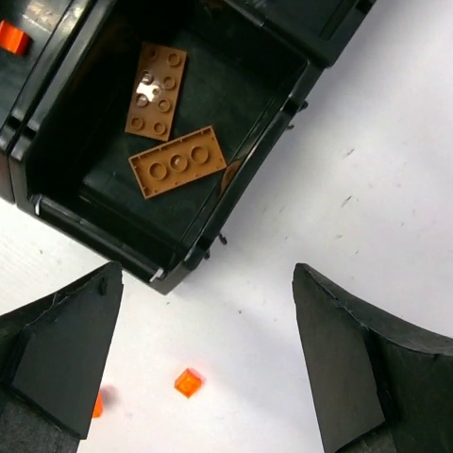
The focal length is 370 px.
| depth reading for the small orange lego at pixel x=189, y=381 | 30.1 centimeters. |
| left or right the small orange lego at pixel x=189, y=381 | Left. |
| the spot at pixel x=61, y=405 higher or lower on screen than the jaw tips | Lower. |
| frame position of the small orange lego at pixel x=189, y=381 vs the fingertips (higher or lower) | Lower. |
